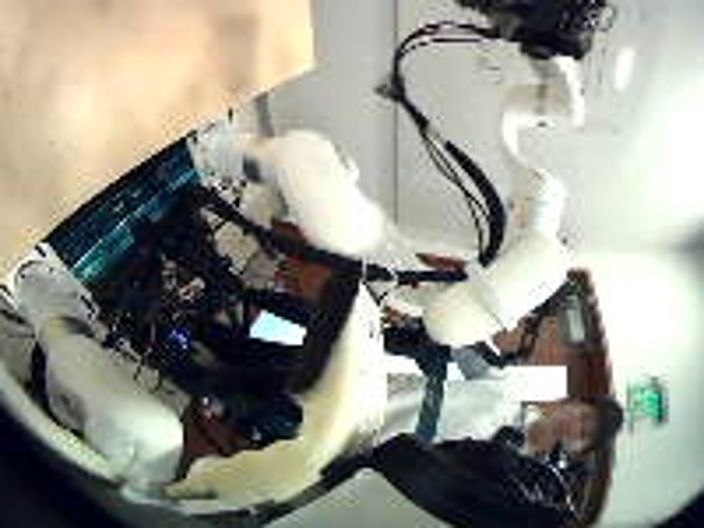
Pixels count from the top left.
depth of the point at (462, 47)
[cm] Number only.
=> 75.7
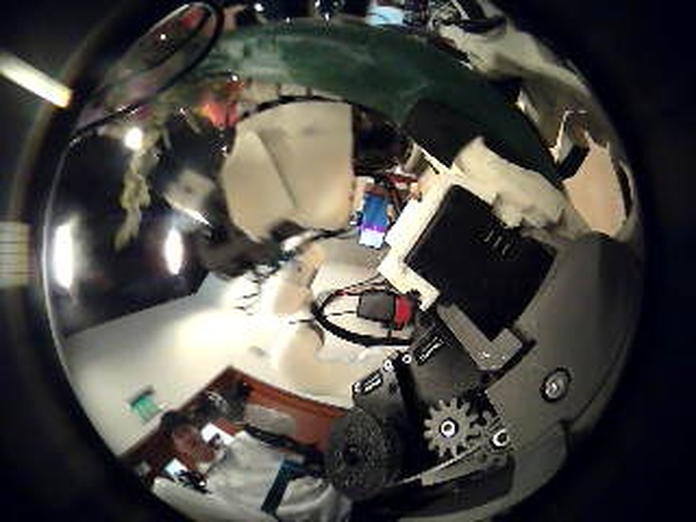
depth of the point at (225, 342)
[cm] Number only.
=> 132.0
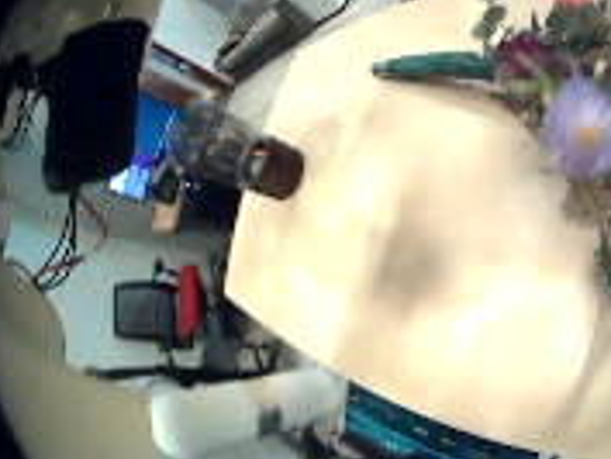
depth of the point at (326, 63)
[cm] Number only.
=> 60.7
